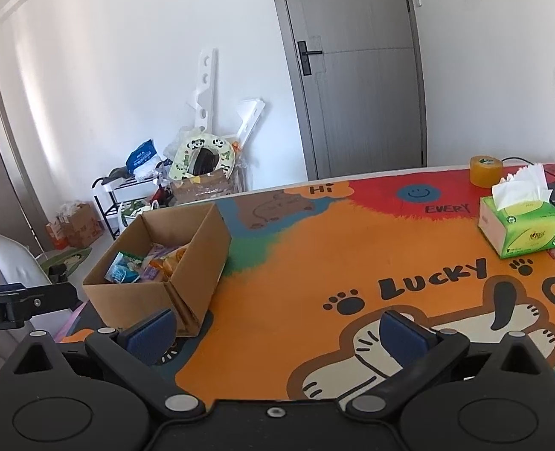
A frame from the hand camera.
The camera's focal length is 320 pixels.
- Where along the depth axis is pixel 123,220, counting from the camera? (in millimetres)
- 1956 millimeters.
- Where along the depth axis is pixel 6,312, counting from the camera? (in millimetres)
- 131 millimeters.
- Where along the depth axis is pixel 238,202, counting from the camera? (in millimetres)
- 732 millimeters.
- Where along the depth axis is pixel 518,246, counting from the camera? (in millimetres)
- 372 millimeters.
